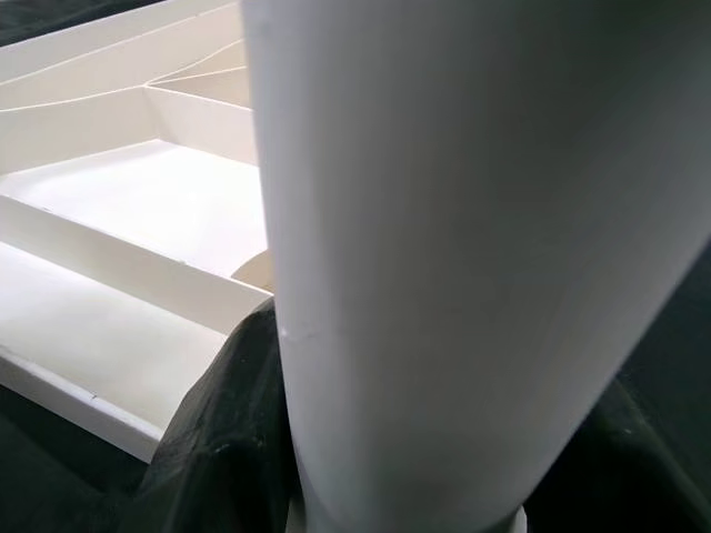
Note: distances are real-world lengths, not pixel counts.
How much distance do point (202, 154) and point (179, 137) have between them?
0.064 ft

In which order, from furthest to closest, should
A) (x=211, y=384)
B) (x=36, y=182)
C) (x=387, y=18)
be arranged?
(x=36, y=182), (x=211, y=384), (x=387, y=18)

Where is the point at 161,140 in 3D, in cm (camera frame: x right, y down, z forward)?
(-11.6, -7.3, 26.9)

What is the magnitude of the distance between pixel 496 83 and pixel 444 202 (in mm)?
11

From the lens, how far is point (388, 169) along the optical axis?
0.142 ft

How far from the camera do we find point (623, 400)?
60mm

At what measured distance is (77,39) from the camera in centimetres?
31.1

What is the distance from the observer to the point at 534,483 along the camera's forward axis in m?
0.06

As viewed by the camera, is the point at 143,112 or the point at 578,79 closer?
the point at 578,79

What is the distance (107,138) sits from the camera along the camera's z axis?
0.26 meters

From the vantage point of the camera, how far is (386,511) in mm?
58

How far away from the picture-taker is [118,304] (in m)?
0.17

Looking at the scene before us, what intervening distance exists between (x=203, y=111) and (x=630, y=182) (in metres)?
0.25

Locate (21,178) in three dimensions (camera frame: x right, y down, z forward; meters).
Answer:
(-0.173, -0.043, 0.233)

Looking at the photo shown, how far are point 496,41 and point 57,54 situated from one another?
35.1 cm

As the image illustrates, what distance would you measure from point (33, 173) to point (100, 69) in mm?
105

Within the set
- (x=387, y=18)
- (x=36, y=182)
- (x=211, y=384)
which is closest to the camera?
(x=387, y=18)

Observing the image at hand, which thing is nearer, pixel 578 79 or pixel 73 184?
pixel 578 79

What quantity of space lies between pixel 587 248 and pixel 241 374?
1.82 inches

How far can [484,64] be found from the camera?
0.04 metres

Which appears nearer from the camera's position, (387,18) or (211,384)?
(387,18)

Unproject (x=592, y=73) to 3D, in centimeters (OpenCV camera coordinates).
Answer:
(2.0, -1.6, 3.8)

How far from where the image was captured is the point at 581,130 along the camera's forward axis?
0.133 feet
